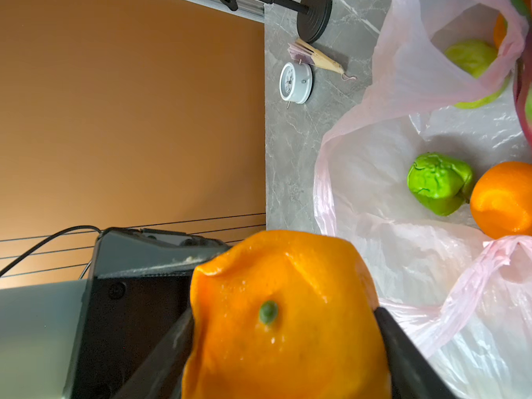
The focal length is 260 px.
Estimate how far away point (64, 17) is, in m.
0.624
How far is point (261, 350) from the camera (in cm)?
7.4
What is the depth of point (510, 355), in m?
0.190
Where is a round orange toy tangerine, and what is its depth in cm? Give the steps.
Location: (288, 352)
Edge pixels: (194, 322), (376, 322)
Size in pixels = 376 - 194 = 182 px
Real size ≈ 5.5 cm
Distance from the camera = focal length · real size / size in pixels = 260 · 5.5 / 182 = 7.9 cm
